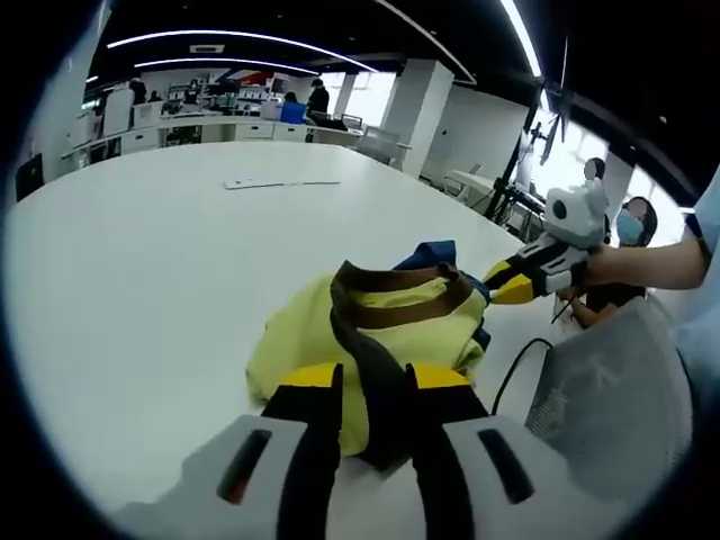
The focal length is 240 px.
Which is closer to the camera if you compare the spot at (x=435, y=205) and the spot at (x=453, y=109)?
The spot at (x=435, y=205)
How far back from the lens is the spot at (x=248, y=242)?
10.9 inches
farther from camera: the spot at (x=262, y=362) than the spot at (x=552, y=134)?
No
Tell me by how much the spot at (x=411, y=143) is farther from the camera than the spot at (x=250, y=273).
144.4 inches
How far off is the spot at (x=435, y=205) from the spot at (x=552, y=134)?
52.0 inches
